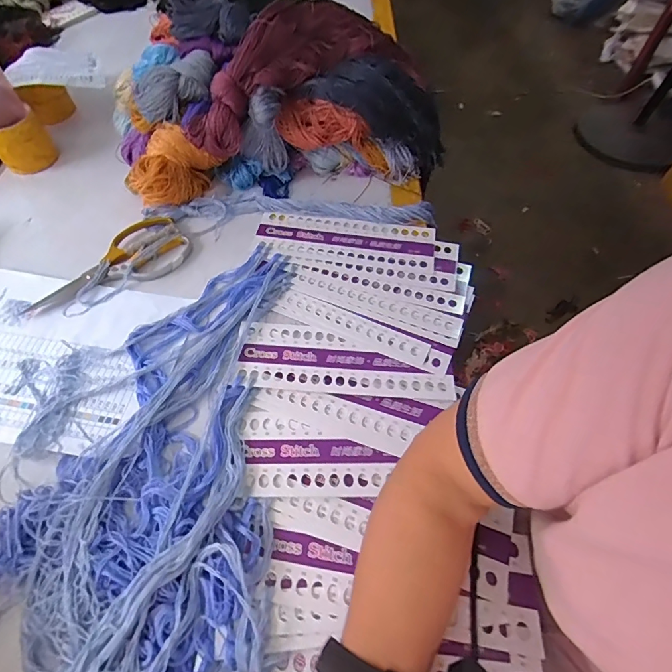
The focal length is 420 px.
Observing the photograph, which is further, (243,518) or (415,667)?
(243,518)

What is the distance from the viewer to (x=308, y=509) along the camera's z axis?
39.8 centimetres

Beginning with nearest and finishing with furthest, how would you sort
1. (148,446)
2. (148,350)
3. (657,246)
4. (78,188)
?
1. (148,446)
2. (148,350)
3. (78,188)
4. (657,246)

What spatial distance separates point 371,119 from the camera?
589 millimetres

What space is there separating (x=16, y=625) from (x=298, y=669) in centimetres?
23.7

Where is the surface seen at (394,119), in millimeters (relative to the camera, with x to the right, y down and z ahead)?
(82, -313, 597)

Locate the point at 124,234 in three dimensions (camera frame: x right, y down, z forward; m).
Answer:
(-0.292, -0.140, 0.553)

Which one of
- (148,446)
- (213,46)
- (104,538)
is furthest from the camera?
(213,46)

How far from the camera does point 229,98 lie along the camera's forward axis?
1.691 ft

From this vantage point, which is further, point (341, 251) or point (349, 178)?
point (349, 178)

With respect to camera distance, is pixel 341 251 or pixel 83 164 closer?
pixel 341 251

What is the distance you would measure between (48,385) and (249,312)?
23.8 cm

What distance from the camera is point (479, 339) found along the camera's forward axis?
1.304 m

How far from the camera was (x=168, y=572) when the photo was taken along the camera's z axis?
0.343 meters

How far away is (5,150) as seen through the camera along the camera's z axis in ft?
2.008

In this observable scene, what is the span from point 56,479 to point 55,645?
13.4 centimetres

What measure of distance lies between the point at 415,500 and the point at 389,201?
1.496 ft

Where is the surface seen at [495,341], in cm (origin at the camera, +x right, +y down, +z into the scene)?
(47.5, 1.1, 130.7)

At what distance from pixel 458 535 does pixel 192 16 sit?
66.2 centimetres

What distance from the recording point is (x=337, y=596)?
1.188 feet

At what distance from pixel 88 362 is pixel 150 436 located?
0.131 meters

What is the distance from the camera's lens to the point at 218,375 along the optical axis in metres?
0.464

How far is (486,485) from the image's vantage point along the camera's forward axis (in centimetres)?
28.9
